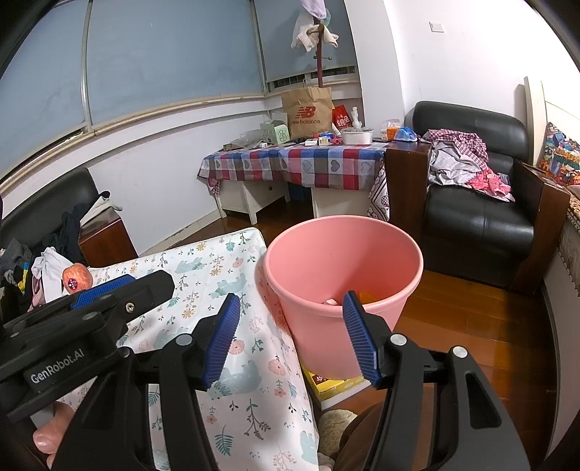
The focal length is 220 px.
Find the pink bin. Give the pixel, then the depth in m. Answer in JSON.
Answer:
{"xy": [344, 254], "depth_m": 0.433}

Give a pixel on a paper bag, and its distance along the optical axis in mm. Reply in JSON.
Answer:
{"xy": [306, 112], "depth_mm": 1306}

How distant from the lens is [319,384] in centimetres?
35.8

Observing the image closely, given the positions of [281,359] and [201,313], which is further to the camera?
[201,313]

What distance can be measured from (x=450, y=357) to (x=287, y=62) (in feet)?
7.271

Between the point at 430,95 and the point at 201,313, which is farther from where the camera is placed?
the point at 430,95

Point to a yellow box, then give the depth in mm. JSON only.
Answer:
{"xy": [334, 386], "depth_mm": 351}

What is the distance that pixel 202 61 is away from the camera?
1247mm

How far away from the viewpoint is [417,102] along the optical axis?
109.7 centimetres

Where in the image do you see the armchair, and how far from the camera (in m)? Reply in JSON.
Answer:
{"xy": [479, 217], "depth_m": 0.658}

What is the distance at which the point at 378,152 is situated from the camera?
0.872 metres

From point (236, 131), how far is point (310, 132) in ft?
2.551

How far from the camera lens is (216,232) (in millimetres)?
1638

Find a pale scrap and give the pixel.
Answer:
(332, 301)

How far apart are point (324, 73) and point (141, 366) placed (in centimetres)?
202.7

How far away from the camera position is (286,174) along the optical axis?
121.5 centimetres

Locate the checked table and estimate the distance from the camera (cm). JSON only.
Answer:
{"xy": [308, 163], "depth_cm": 108.9}

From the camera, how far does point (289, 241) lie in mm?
380

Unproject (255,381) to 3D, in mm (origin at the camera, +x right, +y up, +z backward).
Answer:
(-36, -145, -192)

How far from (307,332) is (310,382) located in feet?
0.601

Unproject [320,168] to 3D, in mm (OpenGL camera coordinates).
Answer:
(144, 351, -1069)

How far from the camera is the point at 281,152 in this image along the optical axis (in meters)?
1.165
